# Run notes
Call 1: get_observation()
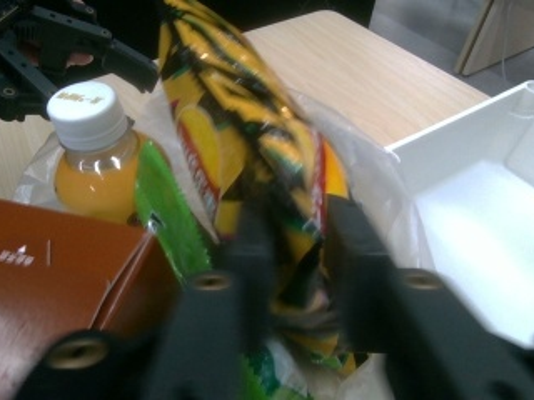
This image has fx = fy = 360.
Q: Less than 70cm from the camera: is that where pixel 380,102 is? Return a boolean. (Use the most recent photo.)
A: true
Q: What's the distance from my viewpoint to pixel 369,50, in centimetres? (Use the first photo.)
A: I'd say 51.4cm.
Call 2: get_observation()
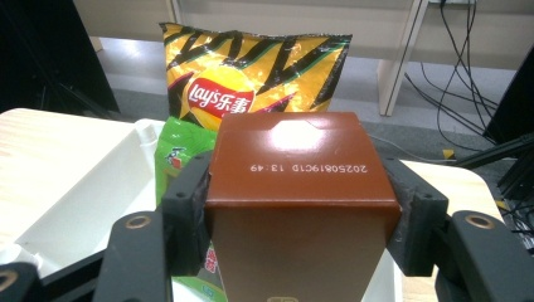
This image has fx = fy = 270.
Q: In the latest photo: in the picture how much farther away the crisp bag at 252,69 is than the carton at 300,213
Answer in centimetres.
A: Estimated 13.0cm.
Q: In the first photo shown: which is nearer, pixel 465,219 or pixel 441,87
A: Pixel 465,219, it seems.
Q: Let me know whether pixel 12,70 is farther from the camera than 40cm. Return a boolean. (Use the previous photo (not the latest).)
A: false
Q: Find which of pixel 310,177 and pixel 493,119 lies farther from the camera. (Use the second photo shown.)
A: Pixel 493,119, by depth.
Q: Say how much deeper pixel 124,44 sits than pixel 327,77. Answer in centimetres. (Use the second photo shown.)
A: 228.7cm behind.
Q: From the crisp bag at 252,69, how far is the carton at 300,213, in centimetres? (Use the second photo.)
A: I get 15.3cm.
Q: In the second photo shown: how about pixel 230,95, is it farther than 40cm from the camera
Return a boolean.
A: false
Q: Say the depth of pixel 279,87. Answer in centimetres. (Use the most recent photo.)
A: Maybe 19.4cm.
